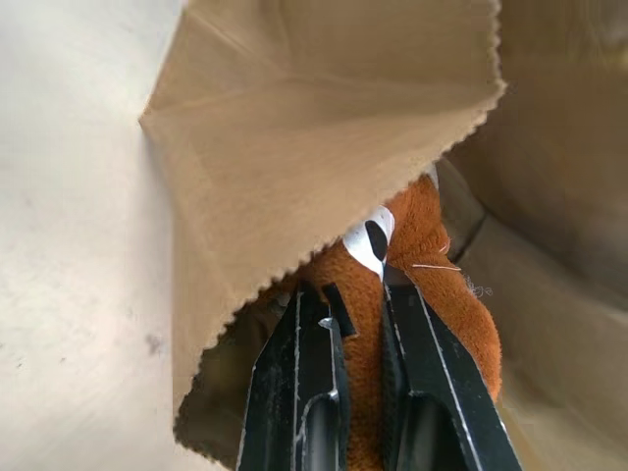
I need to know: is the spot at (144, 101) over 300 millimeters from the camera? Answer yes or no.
No
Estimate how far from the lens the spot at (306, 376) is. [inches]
2.5 inches
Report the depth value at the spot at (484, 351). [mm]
97 millimeters
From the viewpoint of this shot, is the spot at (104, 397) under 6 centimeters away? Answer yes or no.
No
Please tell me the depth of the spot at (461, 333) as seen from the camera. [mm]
98 millimeters
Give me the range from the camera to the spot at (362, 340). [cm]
7.3 centimeters
